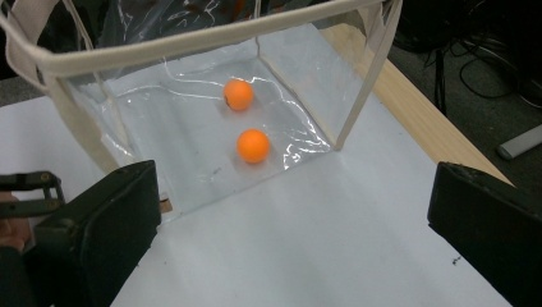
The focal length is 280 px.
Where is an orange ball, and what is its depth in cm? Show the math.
Position in the image: (253, 141)
Opposite edges: (241, 134), (265, 157)
Size in the image = √((265 - 241)² + (157 - 134)²) = 33 px
Physical size ≈ 4.0 cm
Depth = focal length × physical size / size in the image = 280 × 4.0 / 33 = 33.9 cm
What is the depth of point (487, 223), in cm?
7.0
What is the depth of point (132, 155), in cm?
33.7
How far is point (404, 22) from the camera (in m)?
1.456
